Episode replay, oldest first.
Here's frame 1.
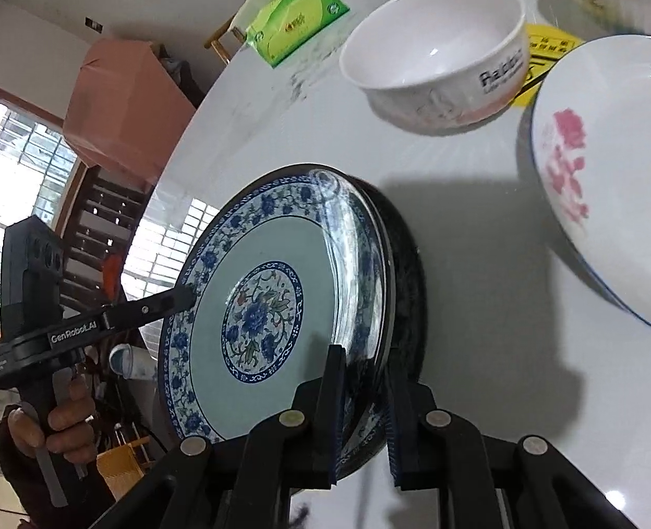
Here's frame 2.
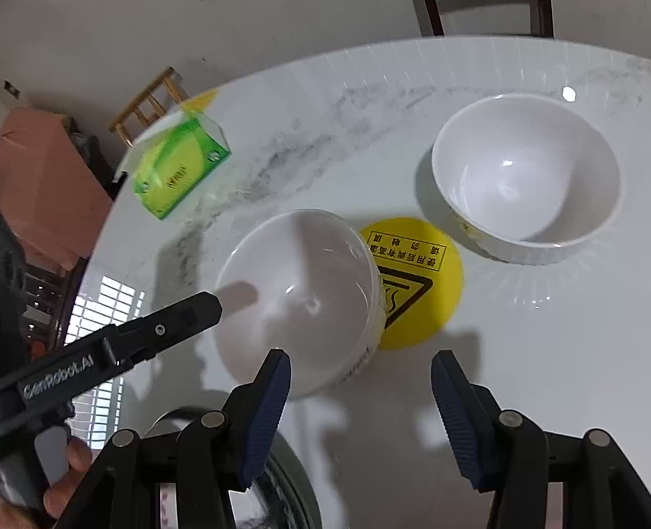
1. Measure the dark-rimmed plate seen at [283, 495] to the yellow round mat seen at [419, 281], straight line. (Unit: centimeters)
I get 17.1cm.
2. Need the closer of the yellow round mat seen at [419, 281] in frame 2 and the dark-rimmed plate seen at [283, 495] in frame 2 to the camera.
The dark-rimmed plate is closer to the camera.
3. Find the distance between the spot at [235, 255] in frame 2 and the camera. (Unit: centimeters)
Maybe 21.3cm.
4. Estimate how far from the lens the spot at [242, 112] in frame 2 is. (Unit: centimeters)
About 42.8cm from the camera.
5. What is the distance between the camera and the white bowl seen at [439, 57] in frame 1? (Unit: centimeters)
Depth: 19.0cm.
